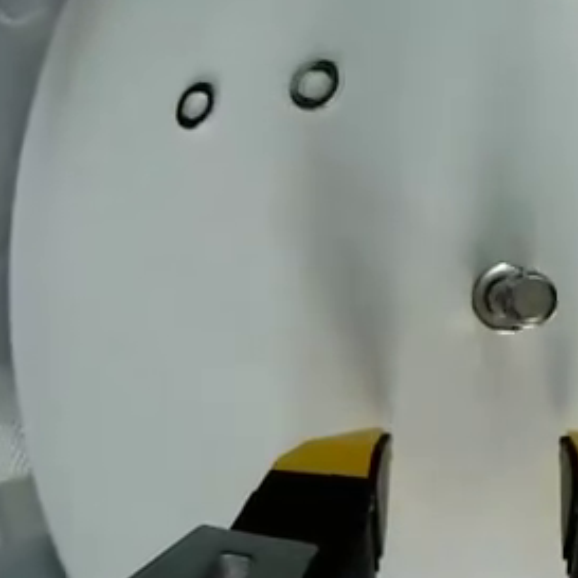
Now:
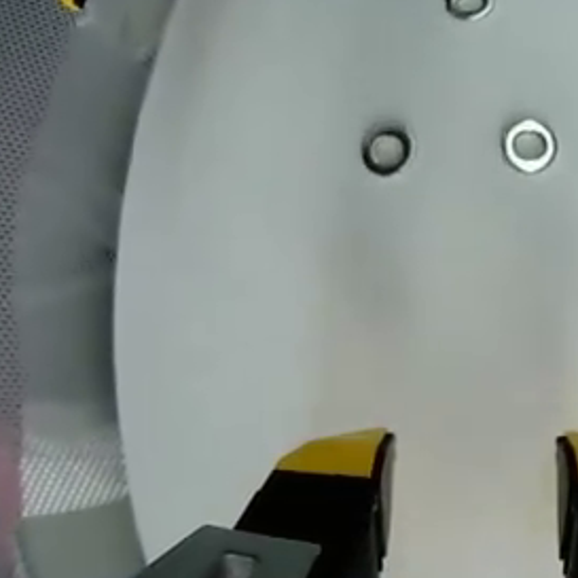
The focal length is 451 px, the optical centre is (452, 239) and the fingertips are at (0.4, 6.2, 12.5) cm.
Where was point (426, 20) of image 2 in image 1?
out of view
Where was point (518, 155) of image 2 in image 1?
[306, 98]
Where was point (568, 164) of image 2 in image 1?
[354, 103]
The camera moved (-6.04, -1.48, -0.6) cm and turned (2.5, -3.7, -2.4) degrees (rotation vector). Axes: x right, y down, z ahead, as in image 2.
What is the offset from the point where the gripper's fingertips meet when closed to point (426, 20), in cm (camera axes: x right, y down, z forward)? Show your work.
In image 1: out of view, so can't triangulate
Depth ≈ 16.7 cm
Right of the camera ≈ -1.0 cm
Down from the camera ≈ -8.9 cm
From the fingertips = (right, down, depth) - fingertips = (-1.0, -8.9, 16.7) - (0.4, 6.2, 12.5) = (-1.4, -15.1, 4.2) cm
Would the fingertips close on that exact spot? no
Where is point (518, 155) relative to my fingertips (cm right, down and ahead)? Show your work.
In image 1: (306, 98)
Lens distortion: significant, but it mostly cancels in the depth
Corrected for the turn = (306, 98) rotated by (-2.5, 3.7, 2.4) degrees = (345, 116)
Parallax in x = 345 - 518 = -173 px
Pixels from centre = 345 - 452 = -107 px
Depth = (focal length · move right - pixels from centre · move ahead) / parallax = (451 · (-6.04) - (-107) · (-0.6)) / (-173) = (-2724.04 - 64.2) / (-173) = -2788.24 / (-173) = 16.1 cm
Right of the camera = (x - centre x) · depth / focal length = (518 - 452) · 16.1 / 451 = 2.4 cm
Down from the camera = (y - centre y) · depth / focal length = (155 - 239) · 16.1 / 451 = -3.0 cm
From the fingertips = (right, down, depth) - fingertips = (2.4, -3.0, 16.1) - (0.4, 6.2, 12.5) = (2.0, -9.2, 3.6) cm
Would the fingertips close on that exact spot? no
